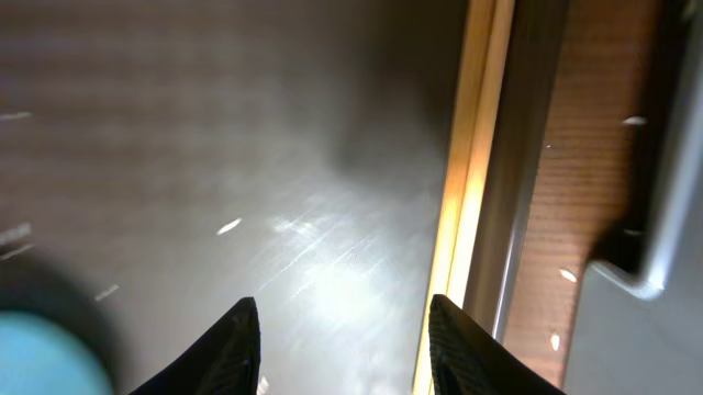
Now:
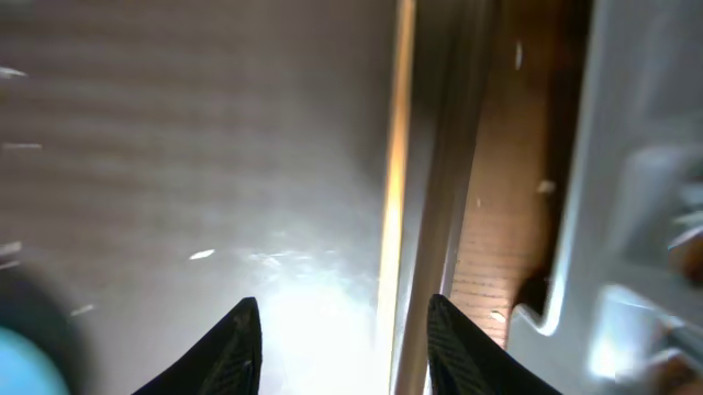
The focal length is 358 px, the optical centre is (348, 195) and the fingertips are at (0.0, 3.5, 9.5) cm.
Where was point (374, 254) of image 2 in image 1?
[429, 213]
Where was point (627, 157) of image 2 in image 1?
out of view
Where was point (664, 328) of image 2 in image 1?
out of view
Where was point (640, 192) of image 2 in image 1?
out of view
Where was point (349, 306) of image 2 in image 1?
[398, 275]
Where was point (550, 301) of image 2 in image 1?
[651, 261]
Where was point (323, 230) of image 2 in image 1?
[370, 192]
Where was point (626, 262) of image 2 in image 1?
out of view
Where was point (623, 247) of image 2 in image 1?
out of view
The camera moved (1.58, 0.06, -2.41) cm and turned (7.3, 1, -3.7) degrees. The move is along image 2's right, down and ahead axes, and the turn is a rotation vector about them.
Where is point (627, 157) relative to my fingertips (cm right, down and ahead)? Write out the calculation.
Match in image 1: out of view, so can't triangulate
Depth by eye ~ 10.3 cm
Right of the camera ~ 8.2 cm
Down from the camera ~ -1.1 cm
Offset = (right, down, depth) - fingertips = (8.2, -1.1, 10.3) - (0.0, 3.5, 9.5) = (8.2, -4.6, 0.8) cm
Between the fingers? no
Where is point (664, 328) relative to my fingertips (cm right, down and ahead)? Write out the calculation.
Match in image 1: out of view, so can't triangulate
Depth by eye ~ 15.3 cm
Right of the camera ~ 13.7 cm
Down from the camera ~ 5.8 cm
Offset = (right, down, depth) - fingertips = (13.7, 5.8, 15.3) - (0.0, 3.5, 9.5) = (13.7, 2.3, 5.8) cm
Between the fingers? no
